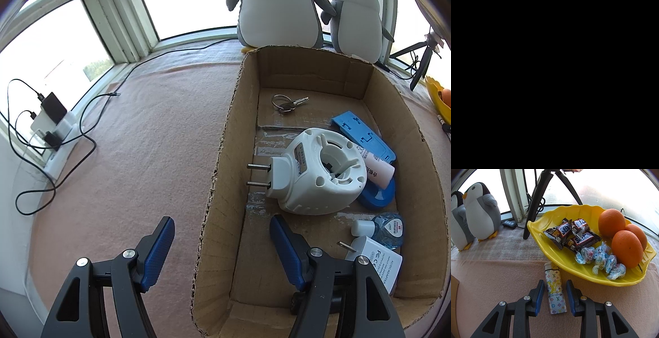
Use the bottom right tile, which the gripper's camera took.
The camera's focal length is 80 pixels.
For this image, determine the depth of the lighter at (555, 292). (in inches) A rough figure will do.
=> 4 in
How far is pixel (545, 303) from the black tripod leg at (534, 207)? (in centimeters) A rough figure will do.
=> 17 cm
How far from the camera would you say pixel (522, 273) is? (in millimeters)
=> 138 mm
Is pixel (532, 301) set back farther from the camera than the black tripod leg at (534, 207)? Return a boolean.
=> False
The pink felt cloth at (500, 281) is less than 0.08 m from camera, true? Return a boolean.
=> False
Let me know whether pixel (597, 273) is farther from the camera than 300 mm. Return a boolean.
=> False
